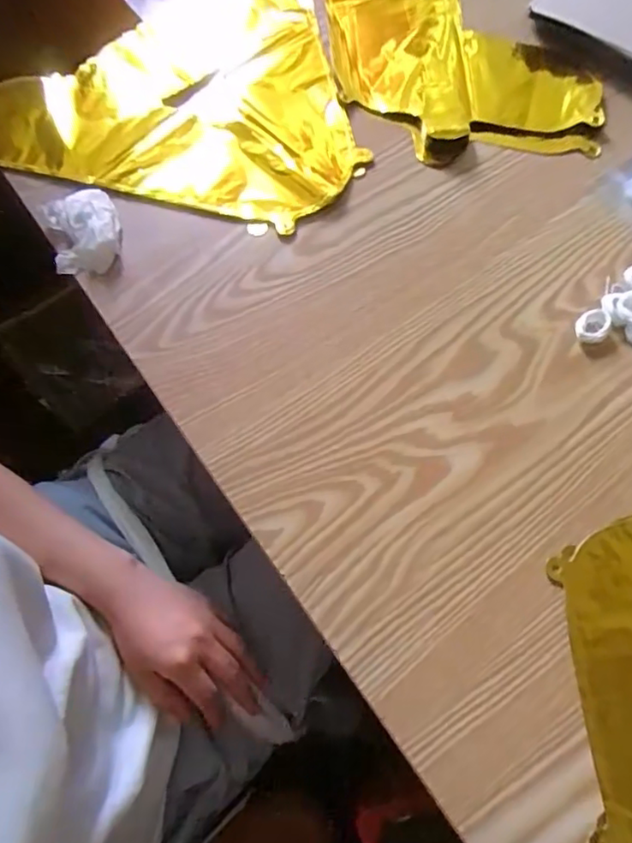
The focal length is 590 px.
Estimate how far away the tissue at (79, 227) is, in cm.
49.6
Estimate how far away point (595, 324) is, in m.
0.453
